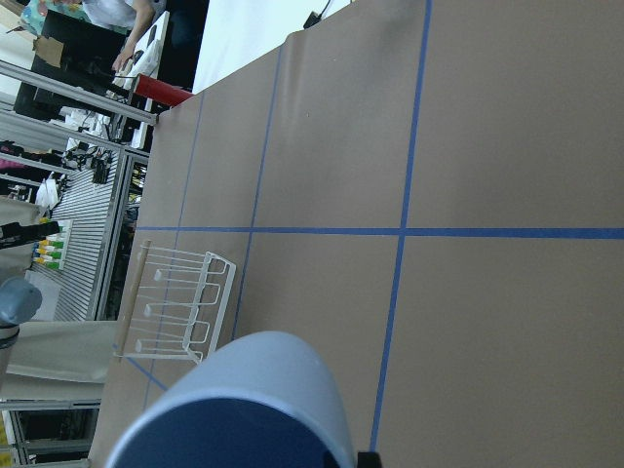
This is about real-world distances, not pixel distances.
- point (x=394, y=444) to point (x=133, y=401) straight line: 0.97 m
- depth reading for point (x=280, y=315): 0.77 m
- farthest of point (x=394, y=444) and point (x=133, y=401): point (x=133, y=401)
